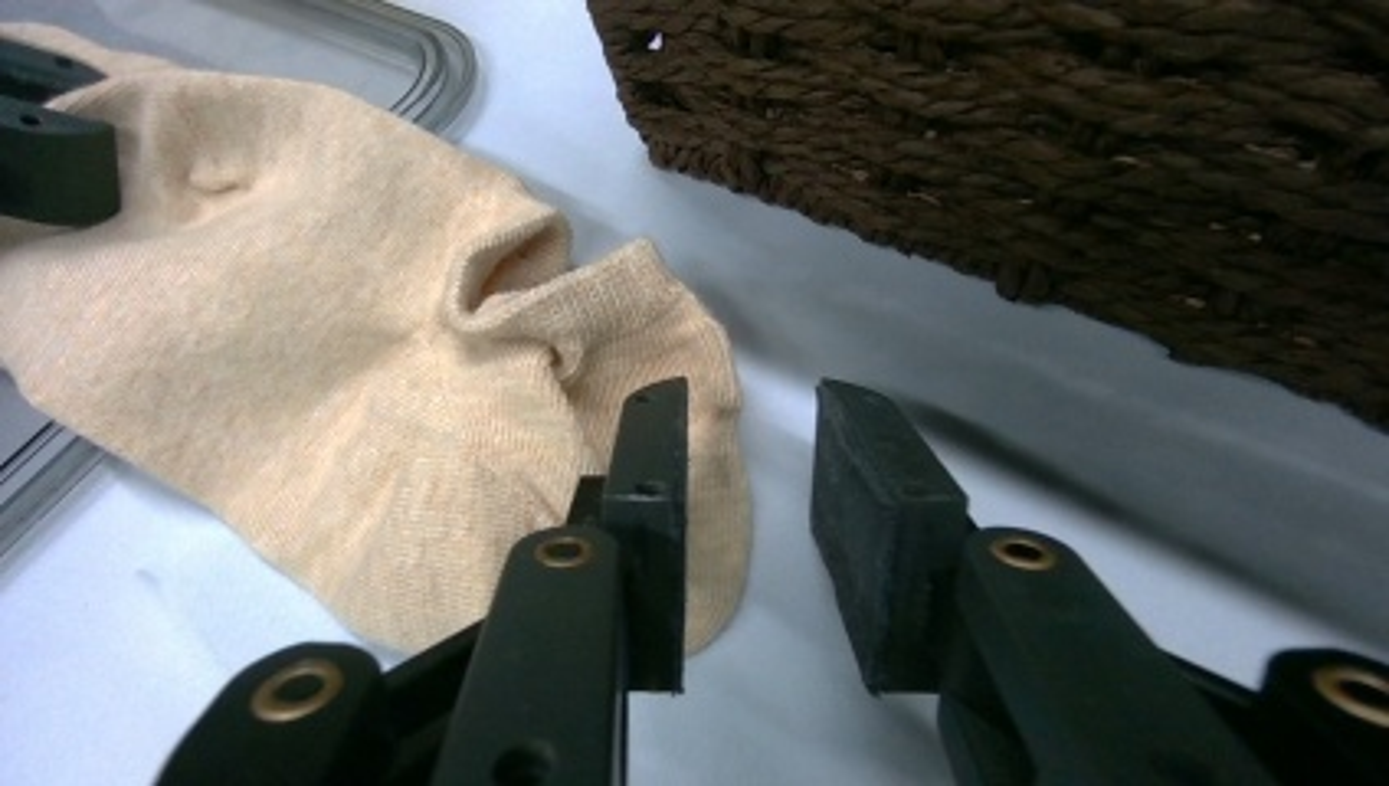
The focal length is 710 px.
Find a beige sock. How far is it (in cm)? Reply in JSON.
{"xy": [329, 378], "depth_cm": 11.1}
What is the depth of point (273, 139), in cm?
12.9
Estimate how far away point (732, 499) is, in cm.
11.1
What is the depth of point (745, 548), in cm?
10.7
